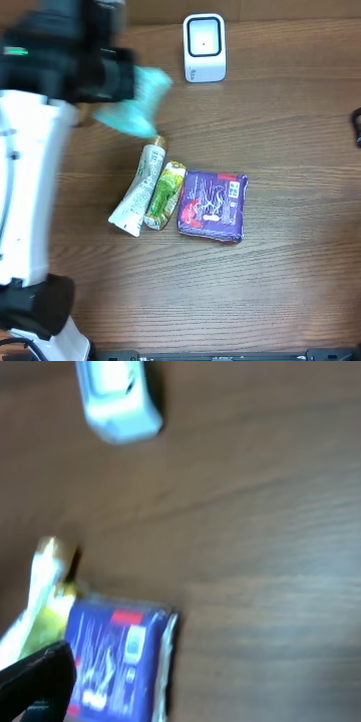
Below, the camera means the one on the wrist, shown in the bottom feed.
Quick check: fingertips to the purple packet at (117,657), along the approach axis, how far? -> ~19cm
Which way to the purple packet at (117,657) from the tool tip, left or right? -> left
